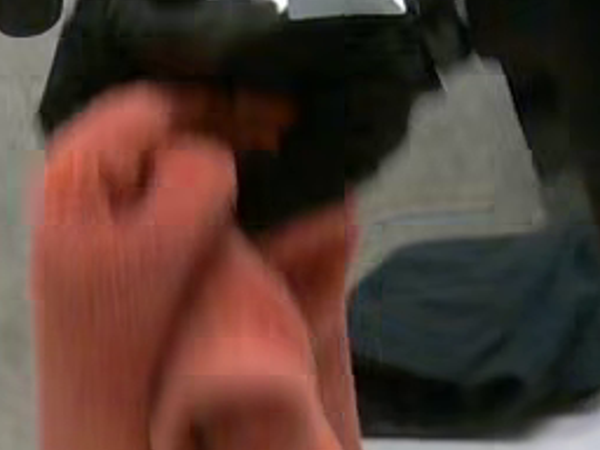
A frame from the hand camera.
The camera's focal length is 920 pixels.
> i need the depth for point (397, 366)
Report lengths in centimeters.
59.3 centimetres
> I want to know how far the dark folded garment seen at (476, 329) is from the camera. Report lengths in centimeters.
59.8 centimetres
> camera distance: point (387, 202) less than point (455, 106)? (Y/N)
Y
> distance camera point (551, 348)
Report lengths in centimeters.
56.0 centimetres
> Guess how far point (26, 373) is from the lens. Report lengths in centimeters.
75.5 centimetres
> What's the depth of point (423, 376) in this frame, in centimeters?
57.7 centimetres
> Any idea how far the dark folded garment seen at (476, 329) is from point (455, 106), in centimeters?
95.1 centimetres
